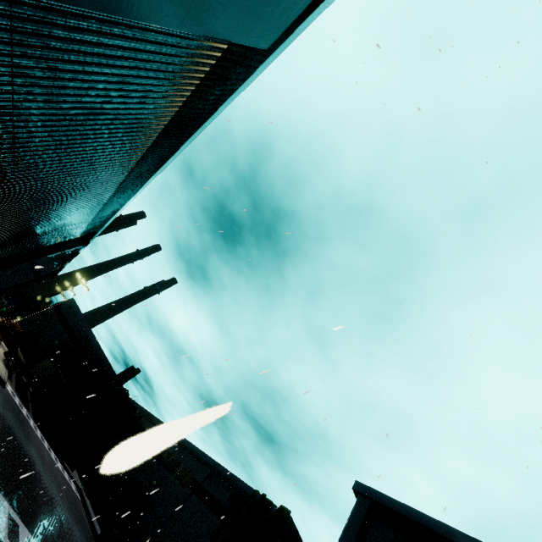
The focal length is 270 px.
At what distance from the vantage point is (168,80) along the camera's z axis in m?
2.11

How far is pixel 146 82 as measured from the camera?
2.04 meters

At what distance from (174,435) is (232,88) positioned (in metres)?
2.40

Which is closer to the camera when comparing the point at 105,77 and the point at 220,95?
the point at 105,77

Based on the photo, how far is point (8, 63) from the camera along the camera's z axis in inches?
56.9

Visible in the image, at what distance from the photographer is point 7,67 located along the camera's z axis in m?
1.47

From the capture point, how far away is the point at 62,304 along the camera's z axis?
159ft

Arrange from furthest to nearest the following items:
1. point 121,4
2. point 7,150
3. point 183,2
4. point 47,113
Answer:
point 7,150, point 47,113, point 183,2, point 121,4

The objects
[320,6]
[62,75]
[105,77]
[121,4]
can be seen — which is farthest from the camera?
[105,77]

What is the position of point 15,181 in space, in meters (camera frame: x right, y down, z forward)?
(-2.60, -0.91, 2.76)

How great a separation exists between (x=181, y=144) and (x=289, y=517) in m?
28.6

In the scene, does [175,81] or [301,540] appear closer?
[175,81]

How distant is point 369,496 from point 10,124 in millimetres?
28068

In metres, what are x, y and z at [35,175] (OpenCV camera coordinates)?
(-2.43, -0.99, 2.80)

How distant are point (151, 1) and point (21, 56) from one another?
2.81ft

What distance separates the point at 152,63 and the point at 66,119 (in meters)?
0.85

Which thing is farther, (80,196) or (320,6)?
(80,196)

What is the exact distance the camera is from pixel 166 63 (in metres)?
1.92

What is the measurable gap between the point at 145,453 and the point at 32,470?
2688 centimetres

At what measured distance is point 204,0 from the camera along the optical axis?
1.26 m

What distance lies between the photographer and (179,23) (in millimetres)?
1327

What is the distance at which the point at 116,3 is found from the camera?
1111 millimetres

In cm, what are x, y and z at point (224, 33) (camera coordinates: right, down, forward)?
(-26, -133, 152)
